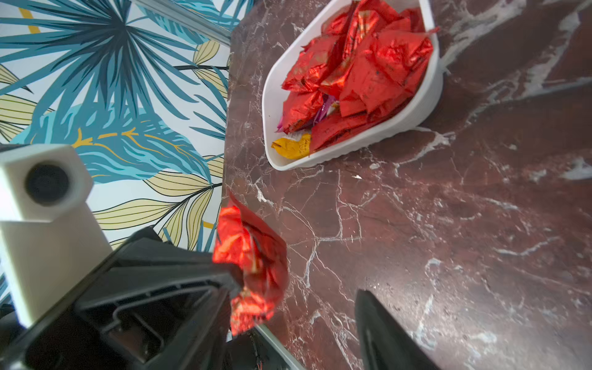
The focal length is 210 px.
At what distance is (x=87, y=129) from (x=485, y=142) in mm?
734

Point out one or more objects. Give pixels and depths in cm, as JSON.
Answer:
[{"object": "white storage box", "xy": [400, 125], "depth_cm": 19.5}]

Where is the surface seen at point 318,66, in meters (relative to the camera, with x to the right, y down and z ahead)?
(0.030, -0.116, 0.223)

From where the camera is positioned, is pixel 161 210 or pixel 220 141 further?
pixel 220 141

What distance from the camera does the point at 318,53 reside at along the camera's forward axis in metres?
0.22

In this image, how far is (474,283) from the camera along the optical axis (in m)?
0.19

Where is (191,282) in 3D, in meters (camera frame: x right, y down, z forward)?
(-0.053, 0.050, 0.112)

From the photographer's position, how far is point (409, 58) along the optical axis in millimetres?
172

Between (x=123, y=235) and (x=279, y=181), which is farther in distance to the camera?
(x=123, y=235)

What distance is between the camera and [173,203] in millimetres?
620

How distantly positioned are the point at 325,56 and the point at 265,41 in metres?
0.34

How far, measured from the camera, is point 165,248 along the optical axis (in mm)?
134

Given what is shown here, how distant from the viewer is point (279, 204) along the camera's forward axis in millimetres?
416

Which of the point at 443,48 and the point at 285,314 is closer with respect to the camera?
the point at 443,48

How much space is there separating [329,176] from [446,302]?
192 millimetres

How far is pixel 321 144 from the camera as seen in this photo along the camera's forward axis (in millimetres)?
225

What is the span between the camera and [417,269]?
223 millimetres

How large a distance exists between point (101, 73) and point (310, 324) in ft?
2.31
